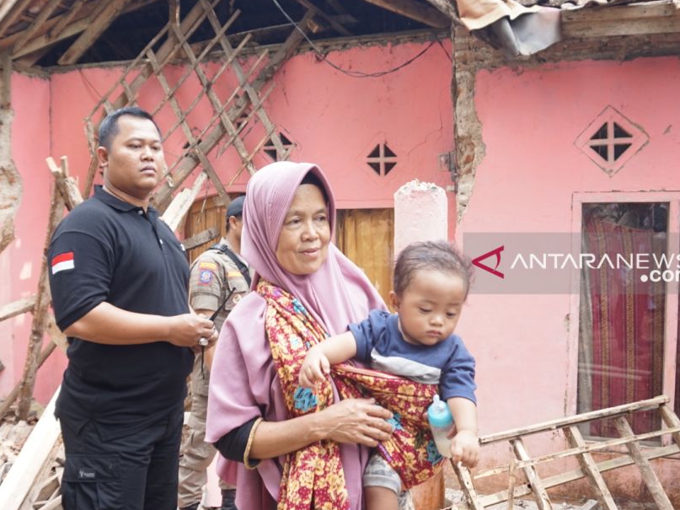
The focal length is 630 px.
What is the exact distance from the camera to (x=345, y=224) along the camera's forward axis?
5528 millimetres

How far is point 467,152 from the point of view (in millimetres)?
4729

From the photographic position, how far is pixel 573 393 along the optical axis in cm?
458

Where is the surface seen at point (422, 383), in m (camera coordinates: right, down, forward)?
(0.22, 0.34, 1.67)

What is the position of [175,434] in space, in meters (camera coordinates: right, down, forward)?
(-0.62, 0.68, 2.35)

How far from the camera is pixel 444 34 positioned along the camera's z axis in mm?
5096

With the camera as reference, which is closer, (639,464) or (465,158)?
(639,464)

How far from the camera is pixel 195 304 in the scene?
314cm

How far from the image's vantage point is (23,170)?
6320mm

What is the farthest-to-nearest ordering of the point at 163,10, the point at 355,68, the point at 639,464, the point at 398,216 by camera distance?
the point at 163,10 > the point at 355,68 > the point at 639,464 > the point at 398,216

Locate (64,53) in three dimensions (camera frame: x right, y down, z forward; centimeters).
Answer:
(-284, -208, 640)

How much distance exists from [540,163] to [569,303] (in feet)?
3.35

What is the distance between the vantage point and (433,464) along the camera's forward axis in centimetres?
173

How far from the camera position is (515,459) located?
3.36 m

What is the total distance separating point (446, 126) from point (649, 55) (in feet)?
4.83

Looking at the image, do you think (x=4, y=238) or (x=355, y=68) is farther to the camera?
(x=355, y=68)

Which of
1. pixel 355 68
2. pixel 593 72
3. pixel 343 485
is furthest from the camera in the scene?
pixel 355 68

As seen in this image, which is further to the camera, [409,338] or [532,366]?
[532,366]

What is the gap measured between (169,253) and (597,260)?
133 inches

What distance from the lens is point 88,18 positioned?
6.08 metres

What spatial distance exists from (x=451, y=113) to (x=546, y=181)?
98 cm

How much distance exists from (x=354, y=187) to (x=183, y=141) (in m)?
1.78

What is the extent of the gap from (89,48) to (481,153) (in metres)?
4.41
